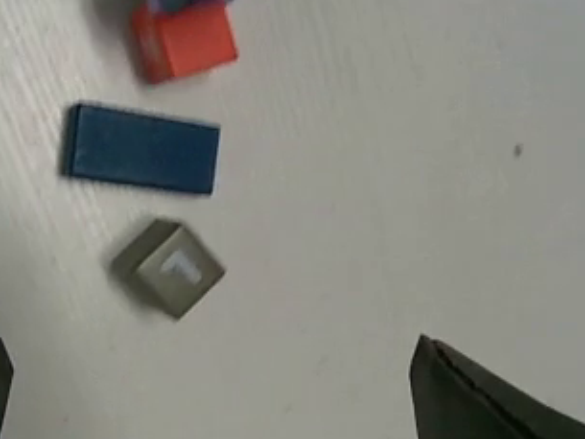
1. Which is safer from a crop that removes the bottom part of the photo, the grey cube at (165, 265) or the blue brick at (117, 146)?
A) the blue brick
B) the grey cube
A)
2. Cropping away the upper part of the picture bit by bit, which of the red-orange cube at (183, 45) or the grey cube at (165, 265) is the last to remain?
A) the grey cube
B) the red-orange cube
A)
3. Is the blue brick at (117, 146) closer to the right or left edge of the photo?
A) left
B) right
A)
